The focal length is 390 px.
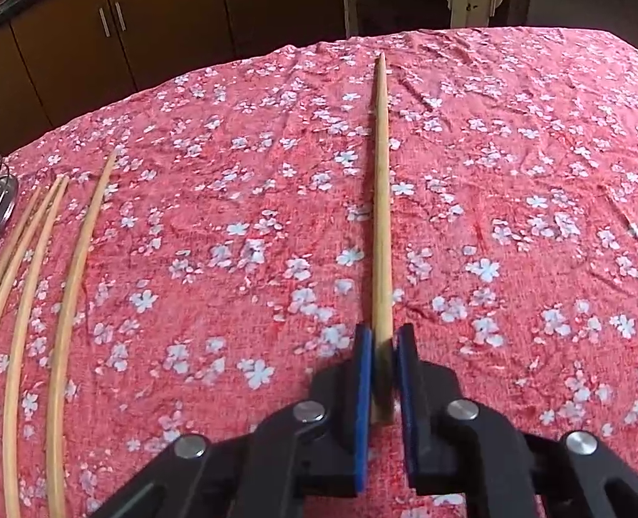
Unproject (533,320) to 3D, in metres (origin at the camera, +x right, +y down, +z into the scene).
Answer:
(0.076, 0.023, 0.122)

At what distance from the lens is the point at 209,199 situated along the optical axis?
183 millimetres

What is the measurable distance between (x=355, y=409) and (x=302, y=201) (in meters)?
0.109

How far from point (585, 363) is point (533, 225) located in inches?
2.62

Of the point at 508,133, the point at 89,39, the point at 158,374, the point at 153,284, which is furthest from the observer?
the point at 89,39

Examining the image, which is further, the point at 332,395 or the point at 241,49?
the point at 241,49

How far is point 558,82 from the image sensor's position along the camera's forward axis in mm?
228

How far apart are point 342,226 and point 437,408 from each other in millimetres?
95

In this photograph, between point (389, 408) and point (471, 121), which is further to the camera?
point (471, 121)

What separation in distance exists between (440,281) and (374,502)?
82 millimetres

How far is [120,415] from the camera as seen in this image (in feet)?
0.392

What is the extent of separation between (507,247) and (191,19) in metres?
1.253

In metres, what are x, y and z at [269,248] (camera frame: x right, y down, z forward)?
(-0.020, -0.004, 0.158)

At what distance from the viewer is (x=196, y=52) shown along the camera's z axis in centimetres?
110.8

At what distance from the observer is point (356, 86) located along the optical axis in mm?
235

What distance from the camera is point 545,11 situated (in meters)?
1.051

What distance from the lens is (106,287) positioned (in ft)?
0.512

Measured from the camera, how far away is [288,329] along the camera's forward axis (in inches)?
5.28

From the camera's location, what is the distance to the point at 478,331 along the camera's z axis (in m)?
0.123

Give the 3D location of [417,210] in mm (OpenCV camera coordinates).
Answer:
(42, -21, 162)

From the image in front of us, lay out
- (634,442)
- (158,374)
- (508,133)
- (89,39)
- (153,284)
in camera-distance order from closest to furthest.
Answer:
1. (634,442)
2. (158,374)
3. (153,284)
4. (508,133)
5. (89,39)

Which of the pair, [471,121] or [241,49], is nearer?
[471,121]

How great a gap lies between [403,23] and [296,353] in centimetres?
92.6
